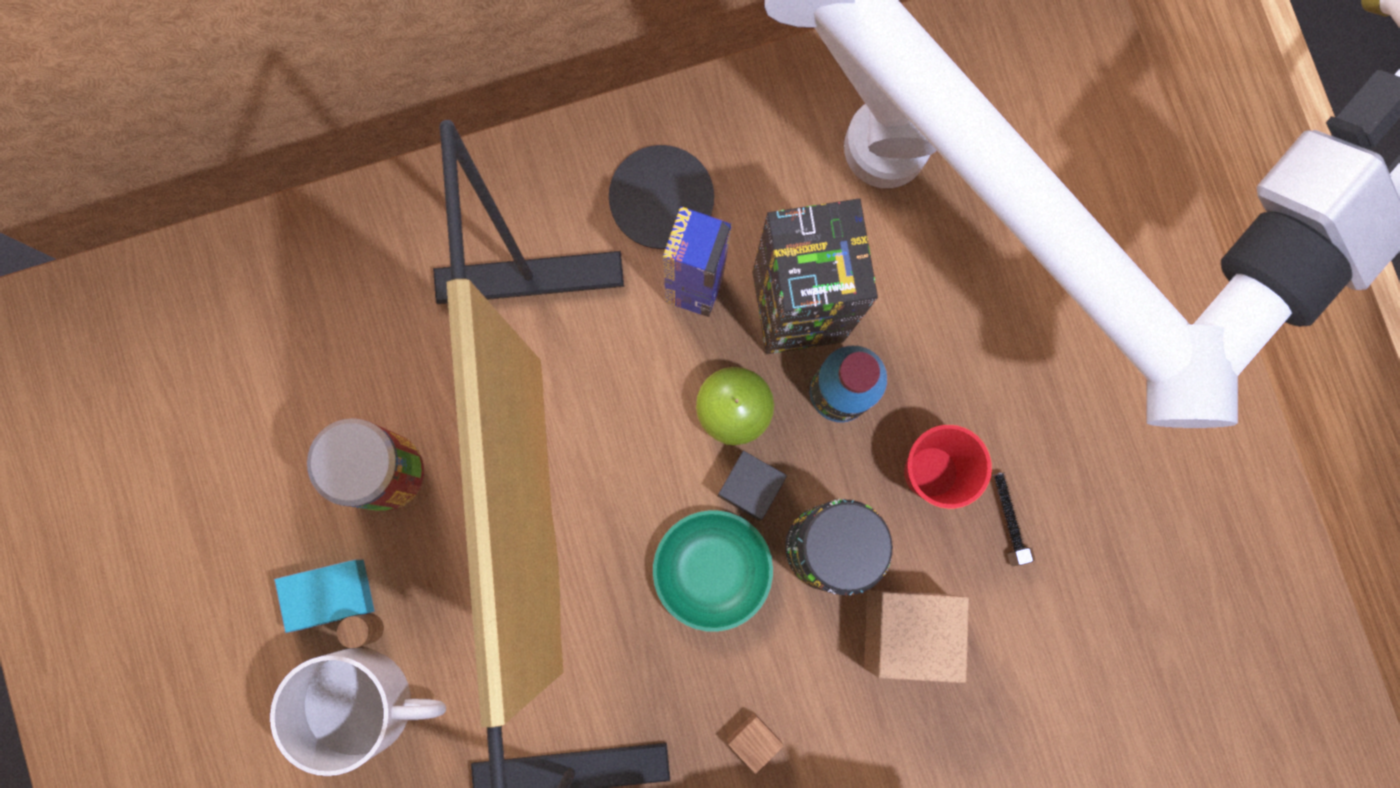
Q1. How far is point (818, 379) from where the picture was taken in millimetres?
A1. 1053 millimetres

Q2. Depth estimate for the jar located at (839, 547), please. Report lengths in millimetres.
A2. 968 millimetres

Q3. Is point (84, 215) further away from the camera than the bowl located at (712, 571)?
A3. yes

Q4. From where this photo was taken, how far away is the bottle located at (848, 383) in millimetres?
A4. 1000 millimetres

